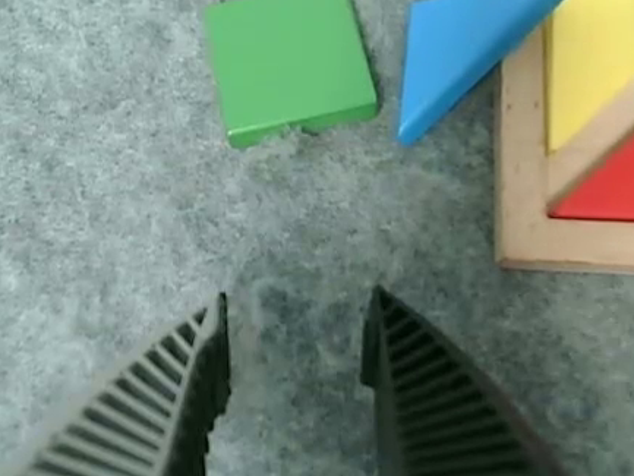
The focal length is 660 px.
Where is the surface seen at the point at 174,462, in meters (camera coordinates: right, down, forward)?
(-0.019, 0.030, 0.089)

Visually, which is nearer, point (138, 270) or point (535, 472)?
point (535, 472)

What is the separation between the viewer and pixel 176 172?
0.16 metres

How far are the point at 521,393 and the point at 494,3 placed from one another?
8.5 cm

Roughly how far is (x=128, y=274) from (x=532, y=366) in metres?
0.09

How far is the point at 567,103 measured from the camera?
149 mm

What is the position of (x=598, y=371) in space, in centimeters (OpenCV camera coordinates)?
(6.1, 2.9, 14.5)

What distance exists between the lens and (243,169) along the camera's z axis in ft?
0.52

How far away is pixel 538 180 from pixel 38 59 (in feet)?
0.41

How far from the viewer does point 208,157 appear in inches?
6.33

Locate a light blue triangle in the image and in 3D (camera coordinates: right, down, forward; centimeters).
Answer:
[464, 47], at (3.3, -4.2, 14.7)

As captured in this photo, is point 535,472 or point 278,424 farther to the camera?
point 278,424

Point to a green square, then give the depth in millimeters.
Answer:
(287,56), 154 millimeters

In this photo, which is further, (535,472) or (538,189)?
(538,189)

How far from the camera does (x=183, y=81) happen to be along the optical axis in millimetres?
165

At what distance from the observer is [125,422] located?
94 millimetres

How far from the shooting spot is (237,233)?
15.6cm

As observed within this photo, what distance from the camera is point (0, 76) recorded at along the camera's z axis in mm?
168
